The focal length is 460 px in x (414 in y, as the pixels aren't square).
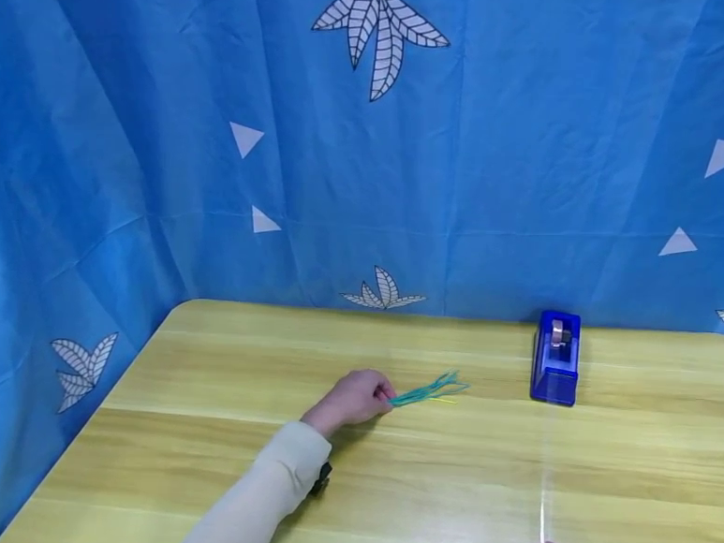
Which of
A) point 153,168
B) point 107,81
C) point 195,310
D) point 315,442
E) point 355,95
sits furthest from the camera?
point 195,310

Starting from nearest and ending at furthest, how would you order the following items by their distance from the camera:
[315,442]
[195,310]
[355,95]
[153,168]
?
1. [315,442]
2. [355,95]
3. [153,168]
4. [195,310]

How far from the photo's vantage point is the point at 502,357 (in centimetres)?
71.3

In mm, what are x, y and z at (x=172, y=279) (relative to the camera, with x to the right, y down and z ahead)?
(-341, 16, 851)

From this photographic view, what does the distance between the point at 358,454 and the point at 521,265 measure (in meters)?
0.382

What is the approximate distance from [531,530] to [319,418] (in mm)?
289

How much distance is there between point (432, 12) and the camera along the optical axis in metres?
0.482

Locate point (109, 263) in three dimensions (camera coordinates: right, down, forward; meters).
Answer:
(-0.382, -0.014, 0.720)

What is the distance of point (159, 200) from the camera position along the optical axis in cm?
73.4

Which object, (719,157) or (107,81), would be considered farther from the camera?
(107,81)

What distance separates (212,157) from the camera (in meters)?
0.672

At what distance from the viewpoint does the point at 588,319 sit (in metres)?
0.749

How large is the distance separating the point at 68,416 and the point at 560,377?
0.694 metres

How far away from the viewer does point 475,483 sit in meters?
0.564

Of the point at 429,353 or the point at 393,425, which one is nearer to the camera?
the point at 393,425

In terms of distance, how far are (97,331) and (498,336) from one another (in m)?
0.631

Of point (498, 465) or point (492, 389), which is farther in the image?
point (492, 389)

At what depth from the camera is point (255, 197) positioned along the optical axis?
0.700 m

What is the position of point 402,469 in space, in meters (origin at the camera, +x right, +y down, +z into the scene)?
(0.053, 0.284, 0.579)

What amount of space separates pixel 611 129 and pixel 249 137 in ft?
1.528

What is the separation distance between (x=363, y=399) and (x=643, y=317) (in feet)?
1.683

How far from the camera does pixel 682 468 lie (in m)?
0.553

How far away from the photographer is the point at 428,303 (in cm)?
77.0
